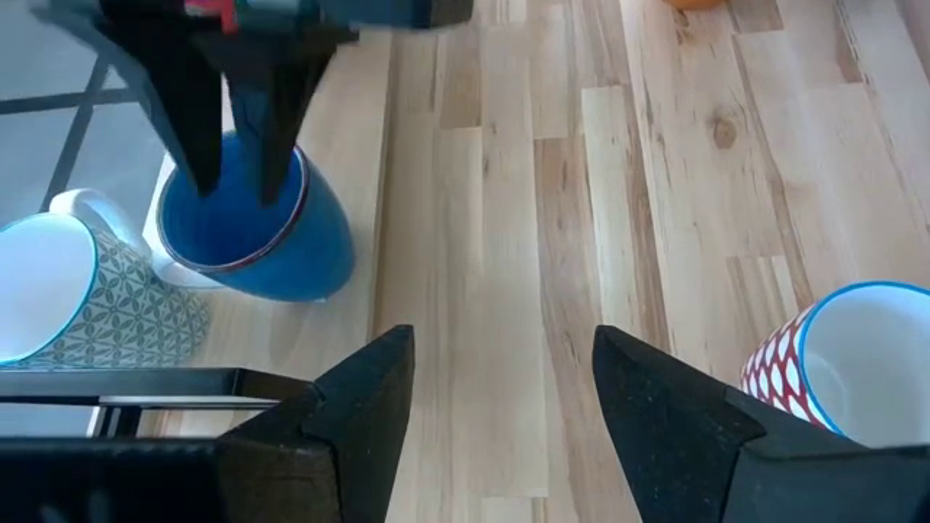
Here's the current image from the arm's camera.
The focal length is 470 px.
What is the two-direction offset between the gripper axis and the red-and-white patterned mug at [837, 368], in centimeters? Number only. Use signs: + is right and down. (22.6, 10.8)
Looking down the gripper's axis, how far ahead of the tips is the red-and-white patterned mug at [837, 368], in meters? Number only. 0.163
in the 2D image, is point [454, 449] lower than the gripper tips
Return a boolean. True
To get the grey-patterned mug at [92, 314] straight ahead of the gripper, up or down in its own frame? down
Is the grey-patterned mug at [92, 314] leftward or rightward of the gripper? left
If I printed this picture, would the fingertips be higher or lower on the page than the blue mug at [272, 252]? Lower
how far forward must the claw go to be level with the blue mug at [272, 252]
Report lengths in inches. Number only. 5.0
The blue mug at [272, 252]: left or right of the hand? left
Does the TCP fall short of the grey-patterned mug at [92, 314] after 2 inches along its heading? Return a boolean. True
